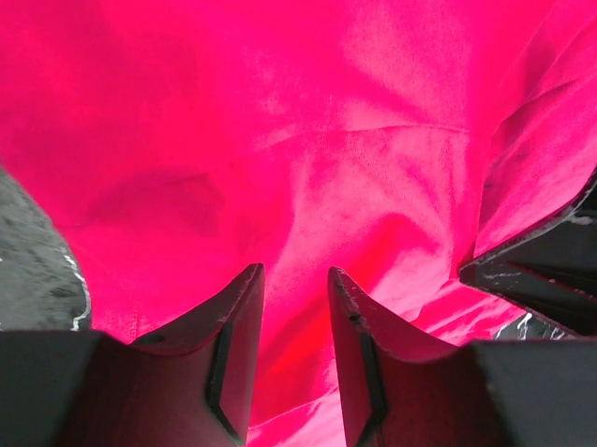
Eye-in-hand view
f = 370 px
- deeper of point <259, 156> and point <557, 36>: Point <557, 36>.
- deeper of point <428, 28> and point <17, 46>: Point <428, 28>.
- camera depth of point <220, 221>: 6.0 inches.
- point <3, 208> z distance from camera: 5.1 inches.
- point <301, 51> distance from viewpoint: 5.3 inches.
